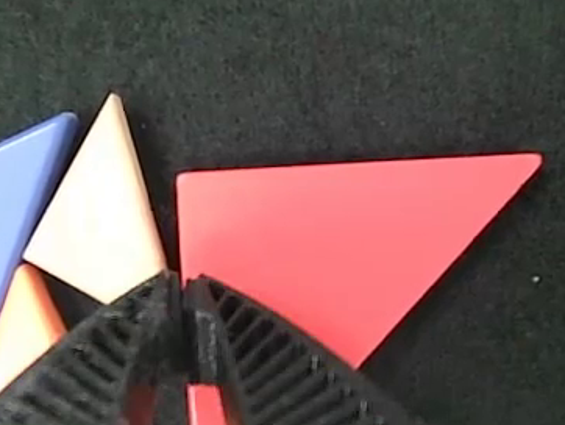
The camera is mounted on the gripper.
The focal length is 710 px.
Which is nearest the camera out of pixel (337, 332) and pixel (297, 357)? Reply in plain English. pixel (297, 357)
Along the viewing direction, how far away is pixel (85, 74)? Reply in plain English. 13.7cm from the camera.
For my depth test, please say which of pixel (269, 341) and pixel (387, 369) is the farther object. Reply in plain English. That's pixel (387, 369).
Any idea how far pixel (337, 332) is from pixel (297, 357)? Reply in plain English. approx 2.4cm
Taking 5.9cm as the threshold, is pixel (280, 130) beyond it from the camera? Yes
